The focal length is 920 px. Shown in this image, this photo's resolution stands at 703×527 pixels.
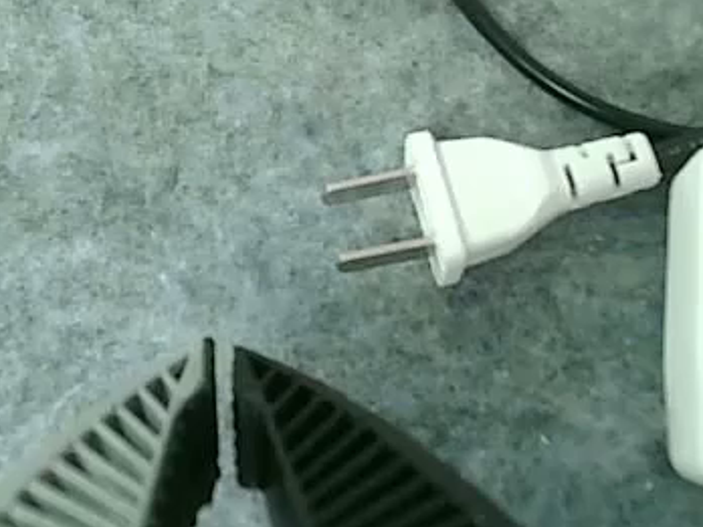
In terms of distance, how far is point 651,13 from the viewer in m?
0.142

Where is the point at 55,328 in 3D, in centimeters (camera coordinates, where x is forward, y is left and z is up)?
(14.2, 4.6, -1.0)

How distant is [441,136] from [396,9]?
22 millimetres

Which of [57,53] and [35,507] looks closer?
[35,507]

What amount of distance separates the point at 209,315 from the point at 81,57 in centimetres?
4.7

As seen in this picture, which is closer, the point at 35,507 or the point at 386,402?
the point at 35,507

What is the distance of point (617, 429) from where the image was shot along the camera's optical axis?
13.8 cm

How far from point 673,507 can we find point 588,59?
6.7 cm

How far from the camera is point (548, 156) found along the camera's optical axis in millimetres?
129

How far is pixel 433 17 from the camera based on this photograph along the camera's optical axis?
0.143 metres

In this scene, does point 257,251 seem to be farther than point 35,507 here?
Yes

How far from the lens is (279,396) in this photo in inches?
4.48

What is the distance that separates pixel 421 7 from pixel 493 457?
0.069 metres

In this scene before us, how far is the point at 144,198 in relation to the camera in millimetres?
143

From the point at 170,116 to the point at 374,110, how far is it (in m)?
0.032

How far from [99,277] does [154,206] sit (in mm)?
14

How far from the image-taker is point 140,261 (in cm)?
14.2

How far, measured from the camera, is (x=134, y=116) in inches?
5.65

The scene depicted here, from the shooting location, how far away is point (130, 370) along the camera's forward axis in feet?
0.460

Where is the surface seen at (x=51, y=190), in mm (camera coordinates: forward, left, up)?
(143, 48, 12)

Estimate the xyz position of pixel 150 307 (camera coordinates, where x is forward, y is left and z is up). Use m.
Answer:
(0.142, 0.031, -0.007)
